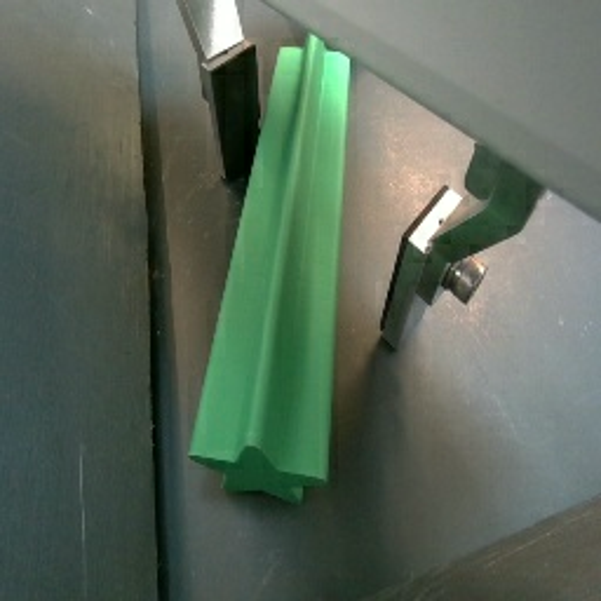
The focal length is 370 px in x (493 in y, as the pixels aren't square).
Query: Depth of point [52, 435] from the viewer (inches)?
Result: 3 in
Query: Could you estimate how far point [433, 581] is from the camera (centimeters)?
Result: 9 cm
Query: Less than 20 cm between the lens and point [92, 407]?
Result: yes
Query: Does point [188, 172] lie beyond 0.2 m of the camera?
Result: no
